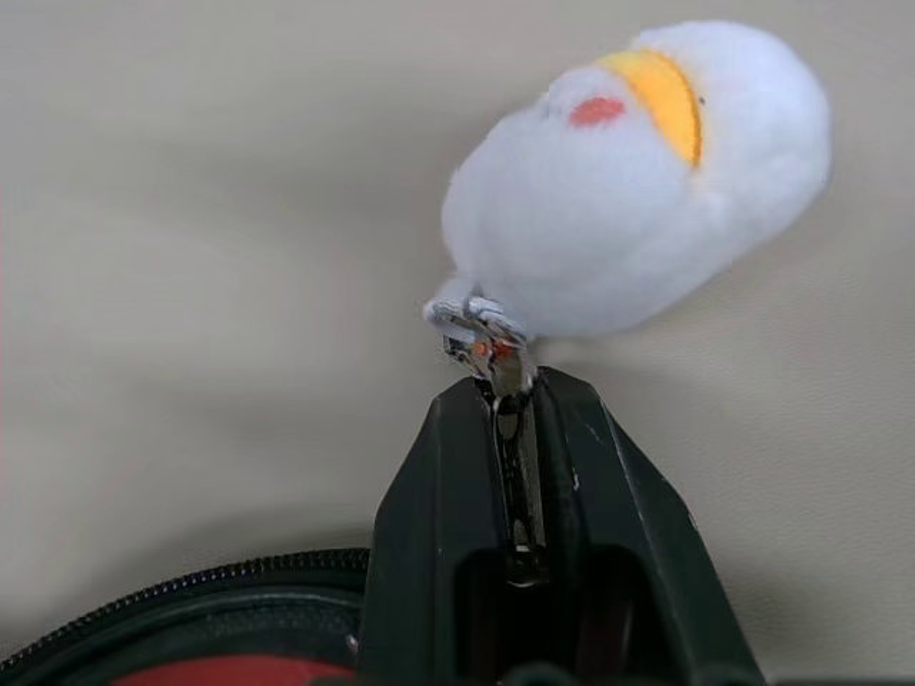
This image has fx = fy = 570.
- breadth of the white plush charm: 4 cm
- the white plush charm max extent: 7 cm
